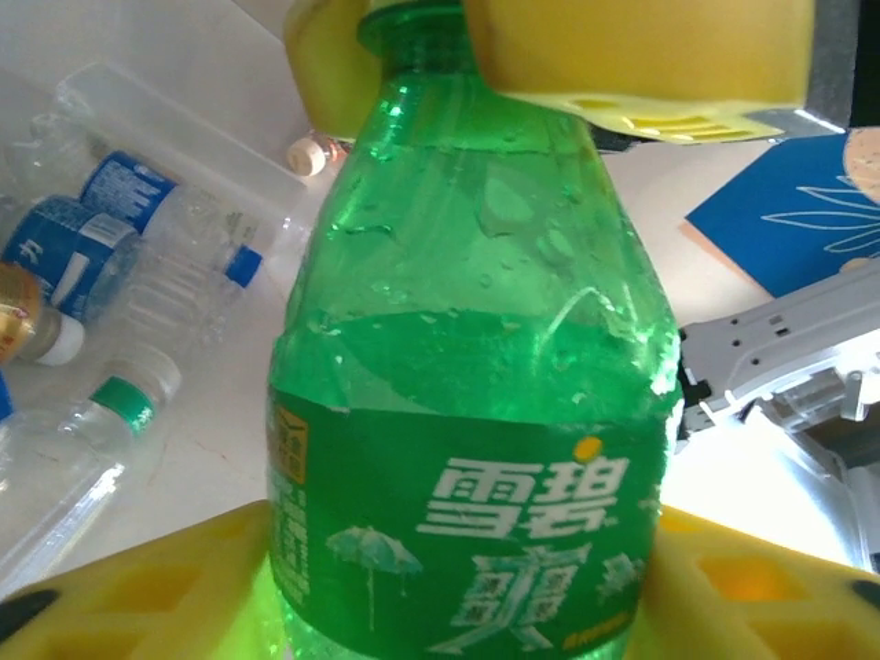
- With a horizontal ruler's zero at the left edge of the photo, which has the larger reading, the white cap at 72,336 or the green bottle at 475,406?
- the green bottle
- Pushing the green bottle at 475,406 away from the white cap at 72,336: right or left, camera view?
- right
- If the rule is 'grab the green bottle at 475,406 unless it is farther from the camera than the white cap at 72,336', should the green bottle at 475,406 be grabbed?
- yes
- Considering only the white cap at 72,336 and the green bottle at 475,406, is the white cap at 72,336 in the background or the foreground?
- the background
